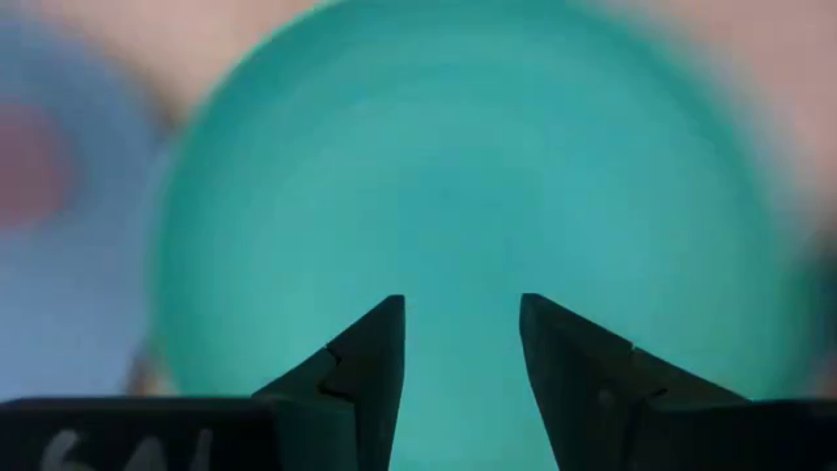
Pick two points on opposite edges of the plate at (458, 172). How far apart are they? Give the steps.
Physical size ≈ 29.9 cm
Edges: (160, 235), (787, 235)
Apparent size = 787 − 160 = 627 px
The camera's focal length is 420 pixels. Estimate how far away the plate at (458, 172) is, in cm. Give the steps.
Distance from the camera = focal length × physical size ÷ apparent size = 420 × 29.9 ÷ 627 = 20.0 cm
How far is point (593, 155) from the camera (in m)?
0.190
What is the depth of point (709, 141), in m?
0.186
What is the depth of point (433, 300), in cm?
20.7
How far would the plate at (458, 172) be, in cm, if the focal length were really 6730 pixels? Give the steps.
Distance from the camera = focal length × physical size ÷ apparent size = 6730 × 29.9 ÷ 627 = 320.9 cm
